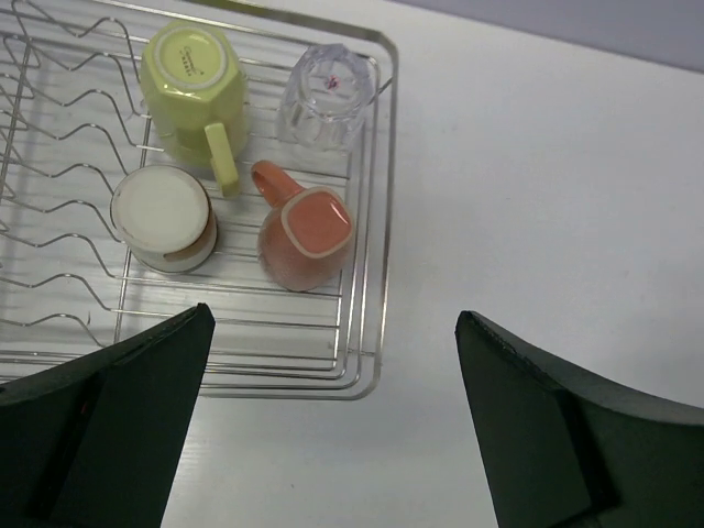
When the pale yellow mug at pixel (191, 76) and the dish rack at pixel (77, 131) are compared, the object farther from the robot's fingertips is the dish rack.
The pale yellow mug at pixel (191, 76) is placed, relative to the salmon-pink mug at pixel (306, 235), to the left in this shot.
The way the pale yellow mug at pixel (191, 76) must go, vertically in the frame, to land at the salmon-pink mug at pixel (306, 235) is down.
